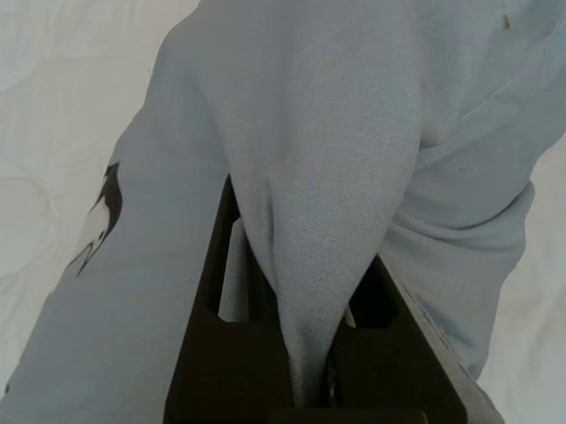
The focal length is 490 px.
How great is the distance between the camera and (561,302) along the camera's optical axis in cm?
49.2

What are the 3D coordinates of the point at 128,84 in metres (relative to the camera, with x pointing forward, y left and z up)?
(0.647, 0.212, 0.174)

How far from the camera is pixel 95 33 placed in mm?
684

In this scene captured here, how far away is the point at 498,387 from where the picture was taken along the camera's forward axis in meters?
0.475

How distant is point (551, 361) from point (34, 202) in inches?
24.09

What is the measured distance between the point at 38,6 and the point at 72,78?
0.158 meters

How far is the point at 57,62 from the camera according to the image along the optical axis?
0.680m

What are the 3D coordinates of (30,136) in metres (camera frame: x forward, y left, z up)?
(0.647, 0.350, 0.105)

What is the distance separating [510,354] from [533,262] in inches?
3.70

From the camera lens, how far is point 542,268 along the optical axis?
503 millimetres

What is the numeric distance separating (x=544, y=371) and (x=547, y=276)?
0.091 metres

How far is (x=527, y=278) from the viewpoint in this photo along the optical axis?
500 millimetres

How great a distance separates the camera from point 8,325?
0.567 m

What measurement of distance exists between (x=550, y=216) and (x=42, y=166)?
0.609 m

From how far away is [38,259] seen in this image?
0.588 meters

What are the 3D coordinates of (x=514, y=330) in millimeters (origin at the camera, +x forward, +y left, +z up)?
(488, -222, -115)

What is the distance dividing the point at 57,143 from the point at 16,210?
0.104 meters

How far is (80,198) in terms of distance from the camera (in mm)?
605
